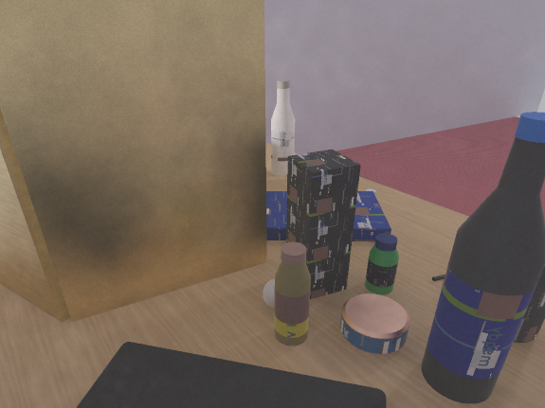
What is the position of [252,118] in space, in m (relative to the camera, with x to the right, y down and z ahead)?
(-0.028, -0.118, 0.558)

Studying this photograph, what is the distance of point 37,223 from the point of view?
1.554 feet

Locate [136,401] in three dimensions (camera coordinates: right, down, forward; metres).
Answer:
(-0.148, 0.217, 0.408)

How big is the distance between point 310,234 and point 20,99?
1.227 feet

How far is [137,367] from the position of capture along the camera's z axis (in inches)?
17.70

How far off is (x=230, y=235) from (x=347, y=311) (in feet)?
0.70

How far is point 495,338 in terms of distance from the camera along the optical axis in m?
0.39

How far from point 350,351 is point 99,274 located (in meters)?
0.35

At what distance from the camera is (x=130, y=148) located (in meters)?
0.49

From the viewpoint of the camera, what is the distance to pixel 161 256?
1.863ft

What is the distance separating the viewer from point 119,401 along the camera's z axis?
1.335 feet

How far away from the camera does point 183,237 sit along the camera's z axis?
574 millimetres

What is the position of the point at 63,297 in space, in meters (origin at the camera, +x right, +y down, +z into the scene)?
(-0.293, 0.131, 0.525)

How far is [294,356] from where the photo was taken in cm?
48.5

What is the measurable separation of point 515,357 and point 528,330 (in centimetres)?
3.8

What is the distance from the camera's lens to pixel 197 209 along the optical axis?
56.9 centimetres

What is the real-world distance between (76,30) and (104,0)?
0.04 meters
